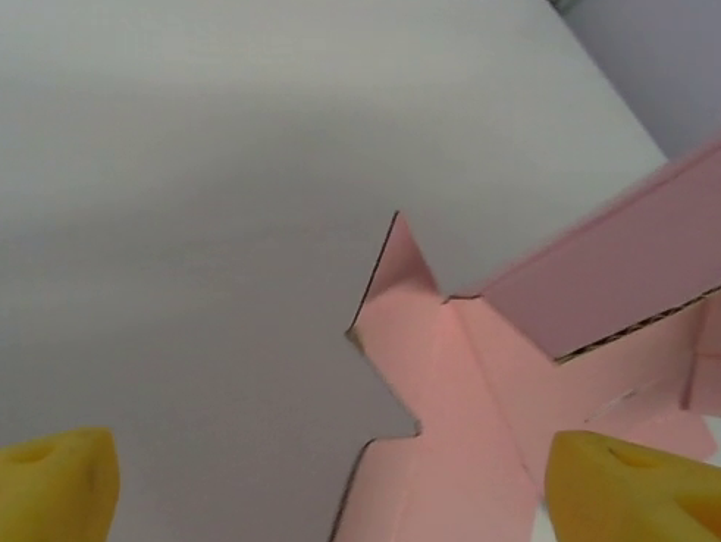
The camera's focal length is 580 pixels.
1. Which object has the greater depth, pixel (526, 221) or pixel (150, 232)?
Pixel (526, 221)
2. depth of pixel (50, 519)
Give it in meters.
0.074 metres
3. What's the depth to pixel (642, 260) (meters)?
0.159 metres
4. From where the camera sits, does pixel (298, 112) lie nearer than pixel (59, 429)? Return a boolean.
False
5. From the viewpoint of this shot, is pixel (629, 124) under 0.9 metres away? Return a boolean.
True
